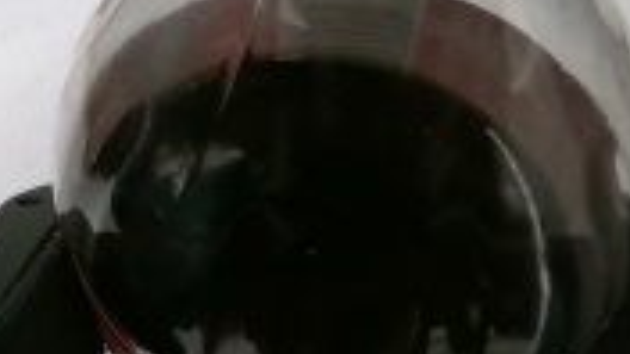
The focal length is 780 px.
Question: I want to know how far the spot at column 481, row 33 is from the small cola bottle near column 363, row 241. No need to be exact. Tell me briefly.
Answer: About 0.02 metres apart.

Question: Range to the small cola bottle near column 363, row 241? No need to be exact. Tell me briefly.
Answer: I'd estimate 0.07 metres.

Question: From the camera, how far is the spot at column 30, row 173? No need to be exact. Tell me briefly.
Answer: About 0.24 metres from the camera.

